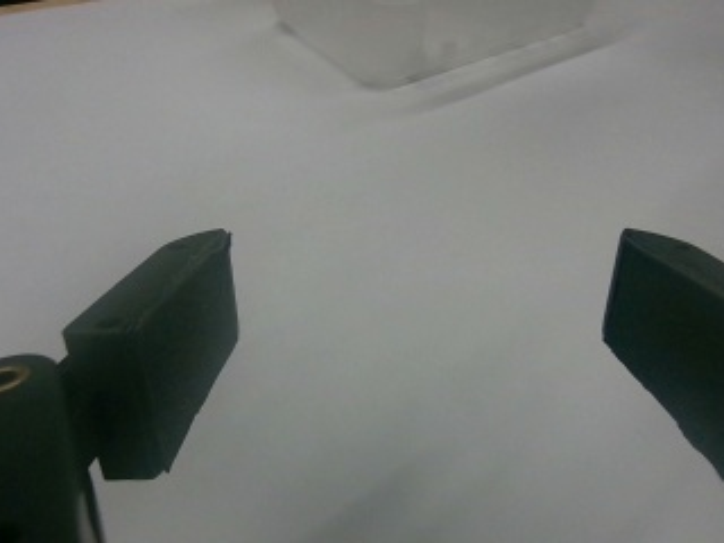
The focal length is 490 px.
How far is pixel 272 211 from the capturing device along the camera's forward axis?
8.55 inches

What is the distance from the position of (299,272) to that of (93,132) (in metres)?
0.15

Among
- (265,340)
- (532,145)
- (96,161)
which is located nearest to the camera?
(265,340)

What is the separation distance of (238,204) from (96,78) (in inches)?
6.00

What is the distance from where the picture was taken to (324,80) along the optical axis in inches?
12.06

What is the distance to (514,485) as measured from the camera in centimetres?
13.7

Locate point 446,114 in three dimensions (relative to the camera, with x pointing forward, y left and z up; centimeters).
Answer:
(28.3, -5.0, 9.1)

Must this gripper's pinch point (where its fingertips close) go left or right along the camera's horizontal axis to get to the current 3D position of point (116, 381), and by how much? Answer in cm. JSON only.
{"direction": "left", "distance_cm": 4.5}

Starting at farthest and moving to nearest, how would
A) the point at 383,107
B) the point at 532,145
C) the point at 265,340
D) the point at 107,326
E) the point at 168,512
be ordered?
the point at 383,107 → the point at 532,145 → the point at 265,340 → the point at 168,512 → the point at 107,326

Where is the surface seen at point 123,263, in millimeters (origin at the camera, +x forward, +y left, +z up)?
(192, 90, 3)

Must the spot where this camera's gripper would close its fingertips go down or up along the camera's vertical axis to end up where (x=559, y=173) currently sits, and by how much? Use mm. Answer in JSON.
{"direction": "up", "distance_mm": 46}

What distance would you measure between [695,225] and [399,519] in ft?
0.63

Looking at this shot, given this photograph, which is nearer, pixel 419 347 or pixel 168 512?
pixel 168 512

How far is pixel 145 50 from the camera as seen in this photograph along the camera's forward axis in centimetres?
32.5

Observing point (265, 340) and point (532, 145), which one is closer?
point (265, 340)

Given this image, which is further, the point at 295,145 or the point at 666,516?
the point at 295,145

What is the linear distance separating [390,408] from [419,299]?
0.05 metres

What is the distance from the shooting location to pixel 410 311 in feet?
0.59

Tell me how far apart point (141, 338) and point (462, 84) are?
28.5cm

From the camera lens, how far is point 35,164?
234 millimetres

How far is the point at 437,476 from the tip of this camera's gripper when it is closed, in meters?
0.07

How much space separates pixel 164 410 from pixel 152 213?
0.16m

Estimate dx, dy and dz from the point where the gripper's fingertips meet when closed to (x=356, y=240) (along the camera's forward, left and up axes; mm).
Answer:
(99, 13, 8)

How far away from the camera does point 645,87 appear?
1.040ft

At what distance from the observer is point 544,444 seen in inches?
5.75

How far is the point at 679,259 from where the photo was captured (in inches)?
2.91

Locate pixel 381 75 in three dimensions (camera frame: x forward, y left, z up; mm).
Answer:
(292, -12, 117)
